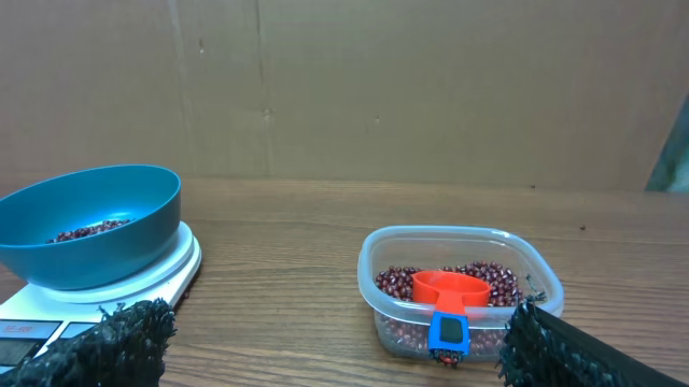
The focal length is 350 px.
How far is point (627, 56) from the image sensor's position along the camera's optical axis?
0.516 metres

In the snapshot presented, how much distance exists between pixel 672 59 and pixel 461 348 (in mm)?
586

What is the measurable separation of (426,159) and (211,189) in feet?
1.231

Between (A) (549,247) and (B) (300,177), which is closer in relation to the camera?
(A) (549,247)

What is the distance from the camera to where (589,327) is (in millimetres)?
326

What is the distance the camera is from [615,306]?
0.351 m

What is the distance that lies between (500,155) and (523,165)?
0.151 ft

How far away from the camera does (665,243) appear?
45.2cm

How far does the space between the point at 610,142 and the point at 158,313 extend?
69.7cm

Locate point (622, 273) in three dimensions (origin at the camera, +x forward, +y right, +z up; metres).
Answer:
(0.398, 0.323, -0.094)

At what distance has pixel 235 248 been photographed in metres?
0.441

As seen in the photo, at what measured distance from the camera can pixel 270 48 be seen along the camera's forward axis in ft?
1.823

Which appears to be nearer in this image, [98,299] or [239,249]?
[98,299]

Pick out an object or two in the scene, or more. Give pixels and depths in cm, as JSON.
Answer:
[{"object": "bowl", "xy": [90, 224], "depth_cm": 40.4}, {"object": "tub", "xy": [395, 334], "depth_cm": 27.7}]

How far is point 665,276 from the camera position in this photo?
392mm

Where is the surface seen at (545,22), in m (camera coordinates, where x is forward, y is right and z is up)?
(0.507, 0.298, 0.249)

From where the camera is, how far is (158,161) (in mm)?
654

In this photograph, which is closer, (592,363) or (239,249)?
(592,363)
